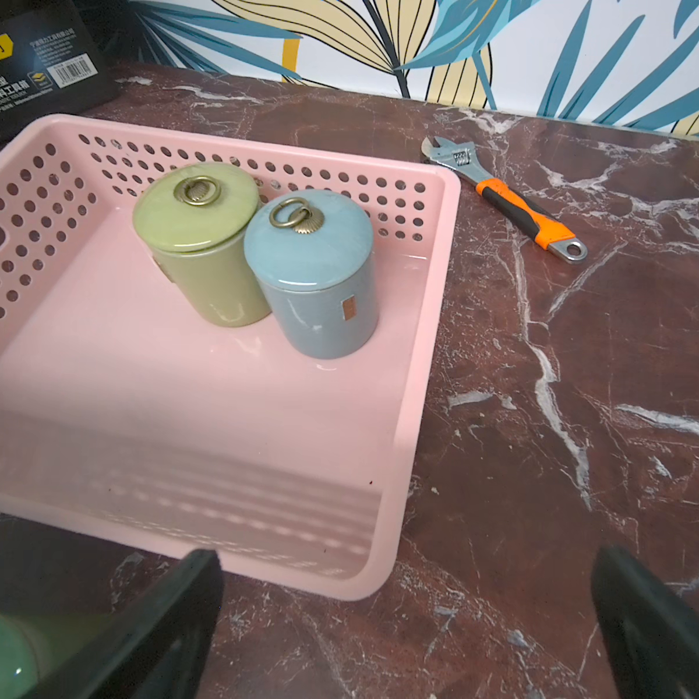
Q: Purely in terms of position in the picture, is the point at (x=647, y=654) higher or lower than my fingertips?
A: lower
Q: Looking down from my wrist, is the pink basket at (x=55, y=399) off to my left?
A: yes
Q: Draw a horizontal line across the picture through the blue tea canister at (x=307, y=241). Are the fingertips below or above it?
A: below
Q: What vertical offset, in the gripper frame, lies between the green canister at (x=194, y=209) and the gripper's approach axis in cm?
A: 4.8 centimeters up
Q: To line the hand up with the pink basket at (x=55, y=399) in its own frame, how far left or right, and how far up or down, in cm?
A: 25.7 centimeters left and 7.4 centimeters down
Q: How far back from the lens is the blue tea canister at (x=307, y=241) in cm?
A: about 23.3 centimeters
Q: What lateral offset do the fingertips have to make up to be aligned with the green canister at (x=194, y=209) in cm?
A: 13.2 centimeters left
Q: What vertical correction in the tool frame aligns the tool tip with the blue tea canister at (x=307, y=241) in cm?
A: 3.5 centimeters up
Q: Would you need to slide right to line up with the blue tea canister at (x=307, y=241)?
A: no
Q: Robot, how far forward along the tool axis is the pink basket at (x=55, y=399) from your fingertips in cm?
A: about 17.5 centimeters
